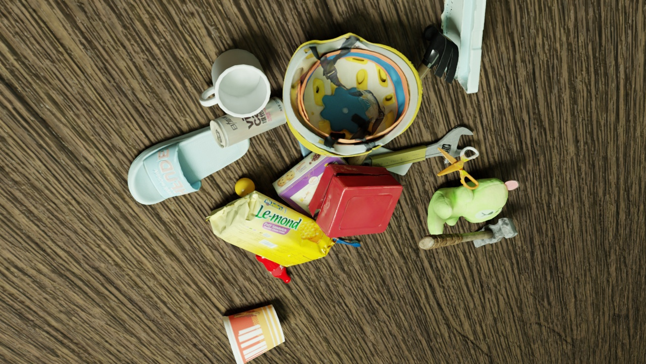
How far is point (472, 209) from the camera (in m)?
1.029
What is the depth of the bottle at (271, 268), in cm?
107.7
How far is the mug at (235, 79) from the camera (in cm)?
79.7
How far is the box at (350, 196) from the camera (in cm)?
94.1
